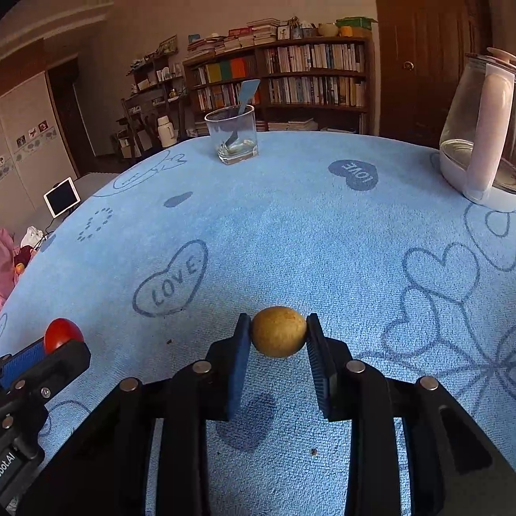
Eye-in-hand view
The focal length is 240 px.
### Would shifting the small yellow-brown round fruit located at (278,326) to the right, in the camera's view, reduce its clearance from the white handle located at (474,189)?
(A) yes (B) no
A

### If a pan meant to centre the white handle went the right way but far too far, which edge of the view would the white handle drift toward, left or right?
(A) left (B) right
A

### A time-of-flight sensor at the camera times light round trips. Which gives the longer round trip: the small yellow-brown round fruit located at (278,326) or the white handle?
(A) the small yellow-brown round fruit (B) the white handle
B

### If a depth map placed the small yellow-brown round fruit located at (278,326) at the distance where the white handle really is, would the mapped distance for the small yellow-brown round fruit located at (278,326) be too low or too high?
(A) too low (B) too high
B

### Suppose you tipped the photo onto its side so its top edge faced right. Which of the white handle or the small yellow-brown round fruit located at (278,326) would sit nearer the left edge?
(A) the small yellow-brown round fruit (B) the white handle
A

